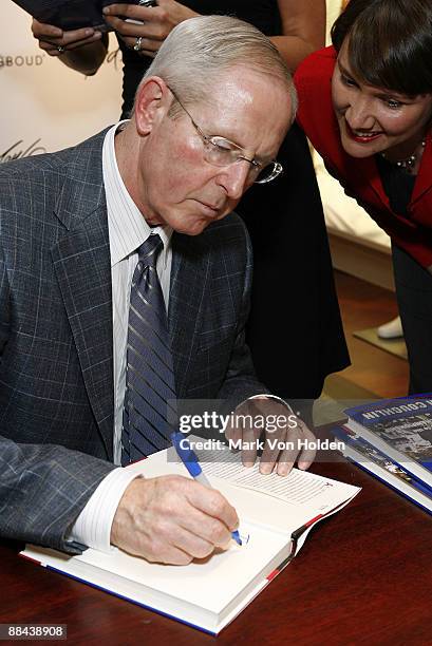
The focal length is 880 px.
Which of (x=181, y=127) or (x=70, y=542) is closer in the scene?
(x=70, y=542)

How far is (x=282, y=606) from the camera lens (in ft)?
3.38

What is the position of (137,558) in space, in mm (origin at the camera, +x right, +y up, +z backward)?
(-96, -290, -1082)

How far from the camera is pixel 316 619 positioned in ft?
3.32

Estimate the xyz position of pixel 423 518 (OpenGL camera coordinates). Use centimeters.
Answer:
(29, -28, -126)

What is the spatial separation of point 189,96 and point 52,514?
0.71 m

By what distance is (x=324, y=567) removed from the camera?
1118 mm

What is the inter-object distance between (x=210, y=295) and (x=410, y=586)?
78 cm

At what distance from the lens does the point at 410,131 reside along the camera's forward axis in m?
1.82

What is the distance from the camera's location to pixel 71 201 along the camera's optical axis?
148 cm

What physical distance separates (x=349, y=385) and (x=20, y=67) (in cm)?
194

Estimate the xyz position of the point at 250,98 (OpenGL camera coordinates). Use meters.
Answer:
(0.06, 0.36, -1.42)

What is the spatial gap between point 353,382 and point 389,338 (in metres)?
0.59

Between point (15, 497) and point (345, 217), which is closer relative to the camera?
point (15, 497)

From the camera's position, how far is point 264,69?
144 cm

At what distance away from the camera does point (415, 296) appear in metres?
2.34

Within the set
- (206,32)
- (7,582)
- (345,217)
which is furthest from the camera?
(345,217)

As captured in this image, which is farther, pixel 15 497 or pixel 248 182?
pixel 248 182

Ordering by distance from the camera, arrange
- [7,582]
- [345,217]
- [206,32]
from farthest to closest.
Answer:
[345,217]
[206,32]
[7,582]

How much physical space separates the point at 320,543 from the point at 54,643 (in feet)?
1.29

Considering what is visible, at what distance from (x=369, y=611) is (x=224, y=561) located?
0.18 metres

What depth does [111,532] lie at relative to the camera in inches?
43.1

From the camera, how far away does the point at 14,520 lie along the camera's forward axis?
3.65 feet
